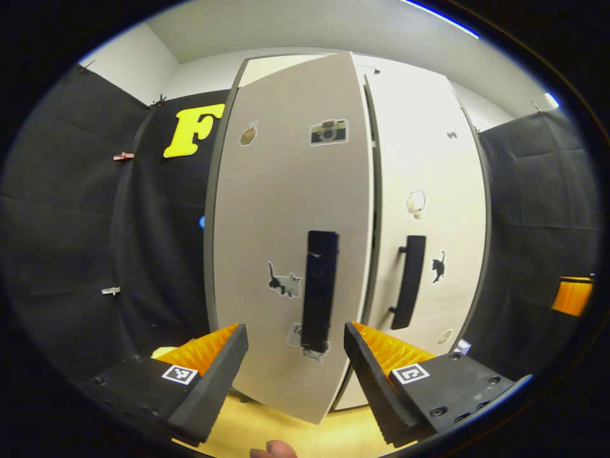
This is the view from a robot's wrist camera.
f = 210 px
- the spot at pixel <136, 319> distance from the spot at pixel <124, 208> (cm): 59.4
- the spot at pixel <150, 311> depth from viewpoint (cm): 65.0
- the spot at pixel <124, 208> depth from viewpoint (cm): 65.0
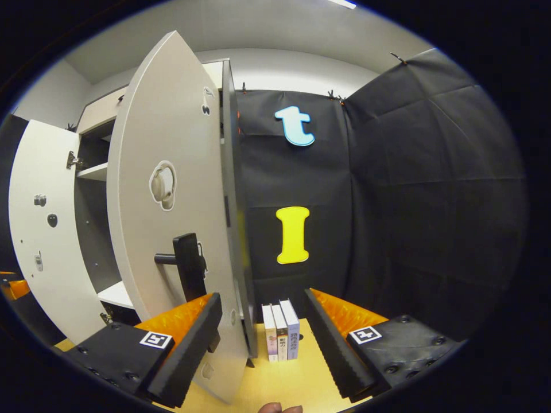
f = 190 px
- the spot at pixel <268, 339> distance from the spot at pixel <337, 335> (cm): 50.9
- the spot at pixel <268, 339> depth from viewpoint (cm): 41.6
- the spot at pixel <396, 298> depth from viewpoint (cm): 58.4
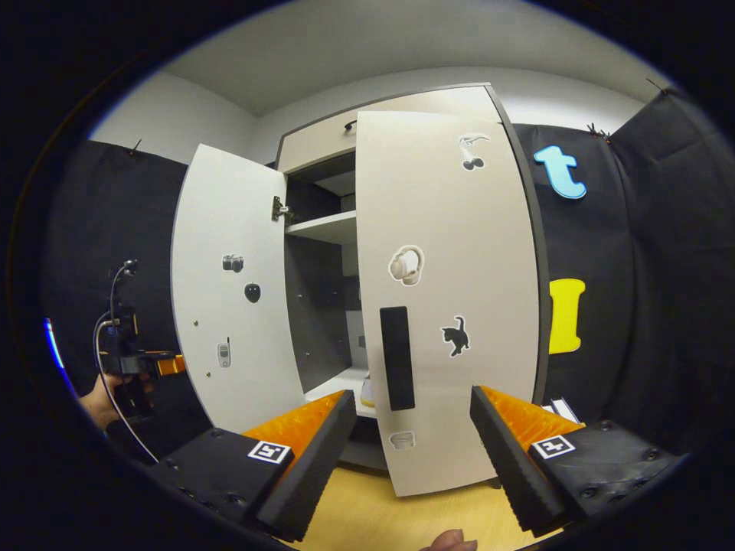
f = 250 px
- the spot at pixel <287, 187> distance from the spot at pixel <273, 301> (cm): 29.3
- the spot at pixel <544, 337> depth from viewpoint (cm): 29.0
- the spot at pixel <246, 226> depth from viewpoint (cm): 42.8
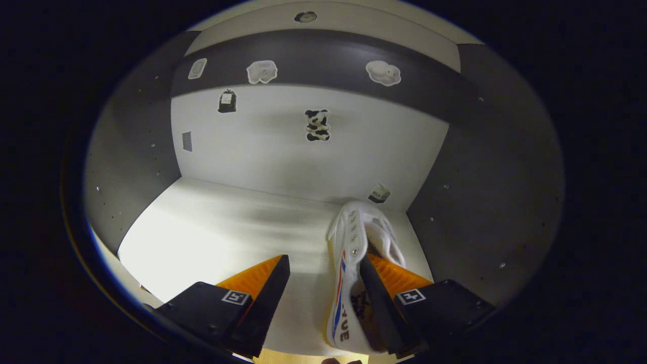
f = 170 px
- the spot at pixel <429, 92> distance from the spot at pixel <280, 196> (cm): 31.4
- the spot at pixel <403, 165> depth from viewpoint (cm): 23.8
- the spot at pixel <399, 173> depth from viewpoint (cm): 24.7
